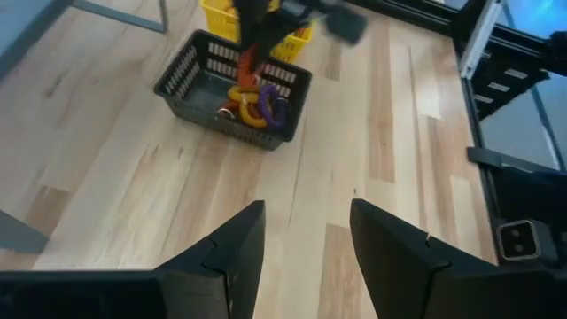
the spot at pixel <34, 252> observed depth - 0.249 metres
the spot at pixel <420, 117> range from camera - 0.449 metres
more remote of the spot at pixel <373, 211> and the spot at pixel <123, 93> - The spot at pixel <123, 93>
the spot at pixel <34, 252> to the spot at pixel <262, 188> straight line - 0.217 metres
